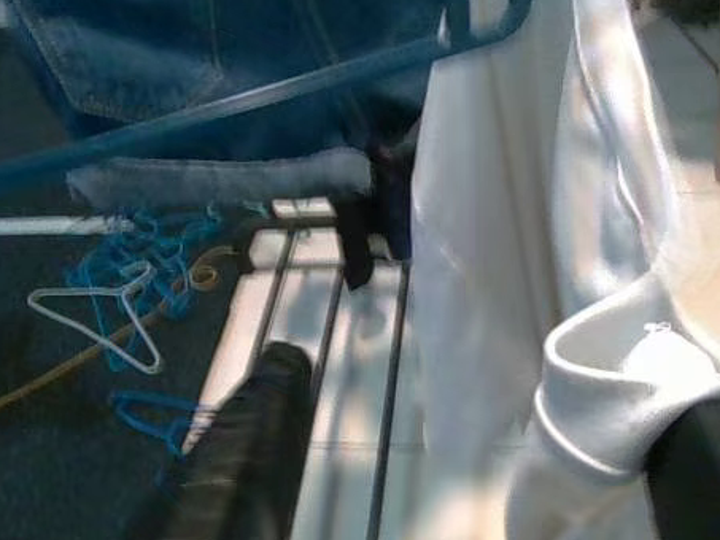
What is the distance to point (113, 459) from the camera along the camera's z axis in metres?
1.037

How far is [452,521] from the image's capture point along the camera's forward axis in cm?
88.3

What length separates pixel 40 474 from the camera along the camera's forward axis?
1040 mm

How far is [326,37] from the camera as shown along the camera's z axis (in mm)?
452

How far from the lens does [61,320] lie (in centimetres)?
127.2

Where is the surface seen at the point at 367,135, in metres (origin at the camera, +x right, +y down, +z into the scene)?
(0.007, -0.104, 0.507)

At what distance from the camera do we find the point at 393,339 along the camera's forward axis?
1.124 metres

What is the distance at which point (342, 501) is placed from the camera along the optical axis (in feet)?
3.048

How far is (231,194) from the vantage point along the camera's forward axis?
1.640 feet

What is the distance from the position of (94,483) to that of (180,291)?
40.0 centimetres

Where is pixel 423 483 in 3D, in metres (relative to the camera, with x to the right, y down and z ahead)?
(0.094, 0.314, 0.929)

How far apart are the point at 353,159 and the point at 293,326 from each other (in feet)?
2.305

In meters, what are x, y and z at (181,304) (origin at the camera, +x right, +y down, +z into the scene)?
(-0.338, 0.066, 1.253)

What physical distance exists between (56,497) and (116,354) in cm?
27.1

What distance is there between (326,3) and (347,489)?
2.322 feet

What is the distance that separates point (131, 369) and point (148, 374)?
37 millimetres

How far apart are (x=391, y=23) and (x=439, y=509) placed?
677mm

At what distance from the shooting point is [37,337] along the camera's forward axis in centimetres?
125.1
